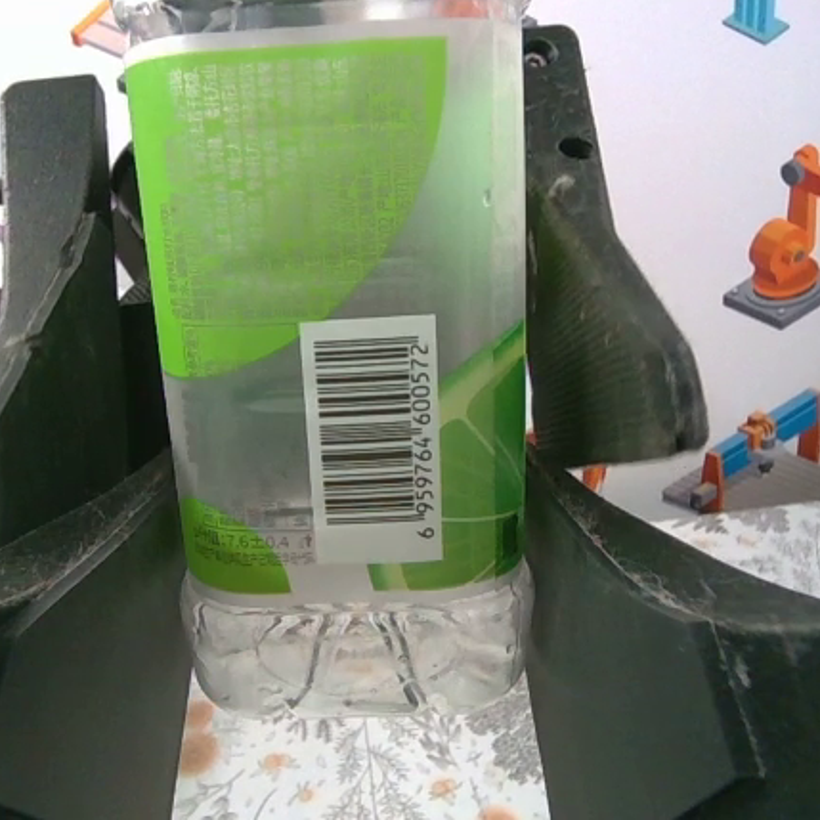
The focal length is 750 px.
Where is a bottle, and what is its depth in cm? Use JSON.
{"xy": [323, 56], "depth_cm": 8.6}
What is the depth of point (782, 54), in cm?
69.4
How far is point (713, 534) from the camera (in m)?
0.765
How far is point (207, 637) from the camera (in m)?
0.108
